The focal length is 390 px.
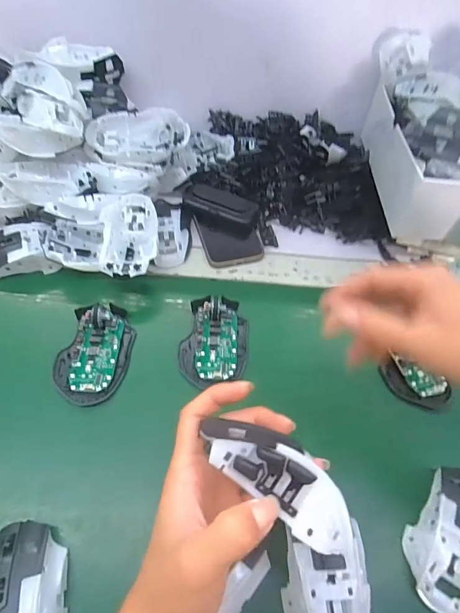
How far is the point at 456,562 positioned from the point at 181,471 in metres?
0.249

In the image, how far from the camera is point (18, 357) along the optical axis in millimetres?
415

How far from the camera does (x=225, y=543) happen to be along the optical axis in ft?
0.624

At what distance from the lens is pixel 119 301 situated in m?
0.494

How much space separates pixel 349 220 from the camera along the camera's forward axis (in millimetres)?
544

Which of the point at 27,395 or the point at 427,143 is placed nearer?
the point at 27,395

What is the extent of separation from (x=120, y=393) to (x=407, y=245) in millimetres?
428

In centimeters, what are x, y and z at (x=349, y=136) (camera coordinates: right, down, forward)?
(19.7, -27.9, 63.3)

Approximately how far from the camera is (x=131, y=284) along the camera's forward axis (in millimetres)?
508

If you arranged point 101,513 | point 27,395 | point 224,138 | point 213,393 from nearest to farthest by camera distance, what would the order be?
point 213,393 → point 101,513 → point 27,395 → point 224,138

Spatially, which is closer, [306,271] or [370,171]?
[306,271]

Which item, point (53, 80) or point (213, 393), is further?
point (53, 80)

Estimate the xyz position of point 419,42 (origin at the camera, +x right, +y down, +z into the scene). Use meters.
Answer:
(0.253, -0.352, 0.514)

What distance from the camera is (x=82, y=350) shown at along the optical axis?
41.6 centimetres

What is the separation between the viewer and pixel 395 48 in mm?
505

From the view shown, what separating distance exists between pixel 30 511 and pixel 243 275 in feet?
1.092

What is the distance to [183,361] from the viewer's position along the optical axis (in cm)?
42.4

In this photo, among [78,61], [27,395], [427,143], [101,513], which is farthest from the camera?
[78,61]

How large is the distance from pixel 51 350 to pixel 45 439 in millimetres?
97

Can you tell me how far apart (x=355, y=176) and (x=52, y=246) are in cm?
43.1

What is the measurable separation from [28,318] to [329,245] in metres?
0.401

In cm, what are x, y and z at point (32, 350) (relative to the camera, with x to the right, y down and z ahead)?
(-21.6, 4.8, 42.1)

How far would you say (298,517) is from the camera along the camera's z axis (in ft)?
0.703
